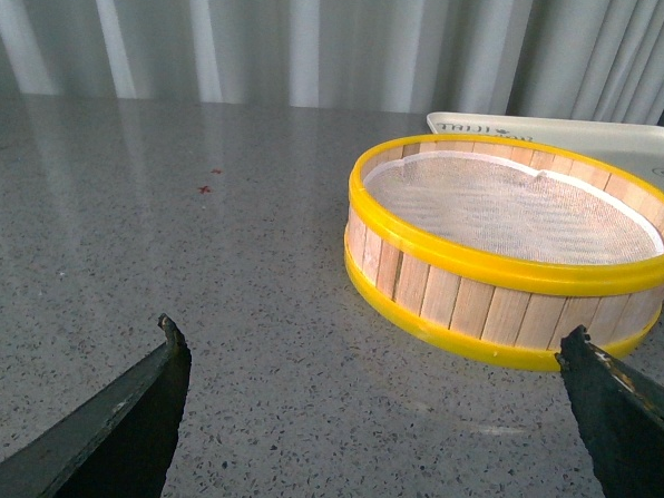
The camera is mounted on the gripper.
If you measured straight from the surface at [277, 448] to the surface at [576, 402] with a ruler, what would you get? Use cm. ~14.1cm
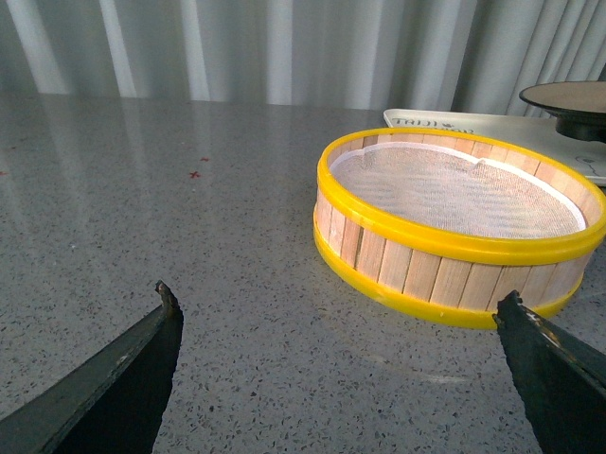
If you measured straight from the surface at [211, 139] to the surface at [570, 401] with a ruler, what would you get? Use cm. ~53.7cm
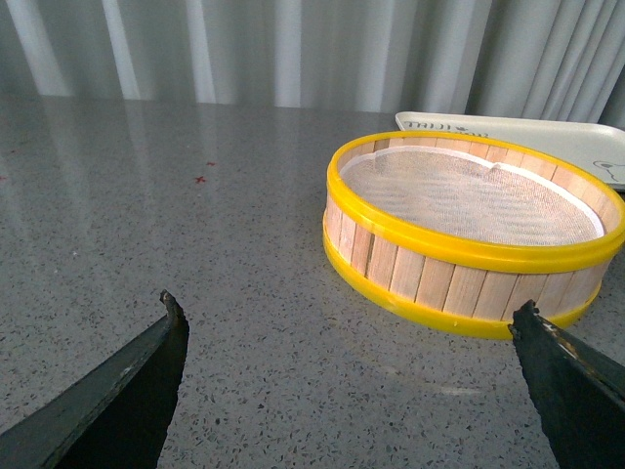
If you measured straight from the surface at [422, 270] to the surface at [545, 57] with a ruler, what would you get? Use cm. ~61.9cm
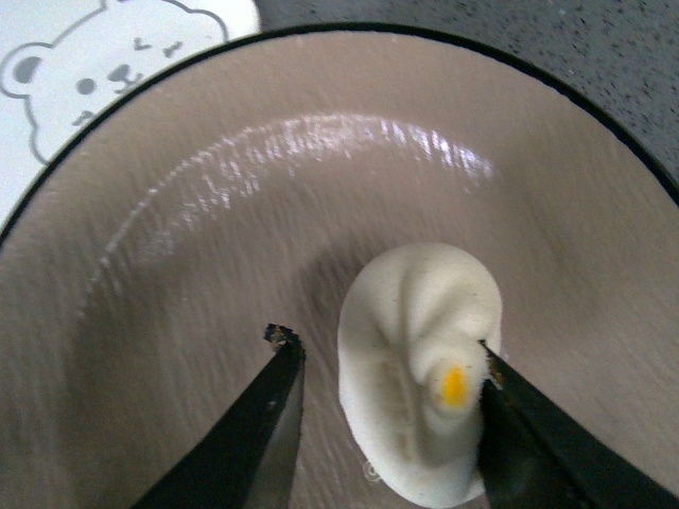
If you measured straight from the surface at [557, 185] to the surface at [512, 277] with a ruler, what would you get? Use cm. ~3.3cm
